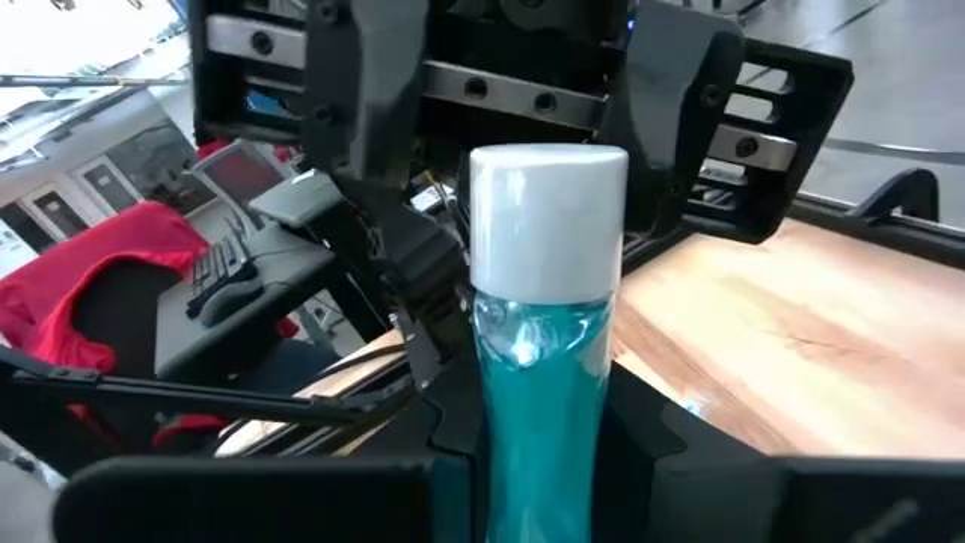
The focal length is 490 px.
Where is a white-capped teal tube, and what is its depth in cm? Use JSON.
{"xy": [548, 187], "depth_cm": 6.6}
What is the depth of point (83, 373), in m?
0.440
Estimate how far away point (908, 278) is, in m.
0.383
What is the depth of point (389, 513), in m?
0.035
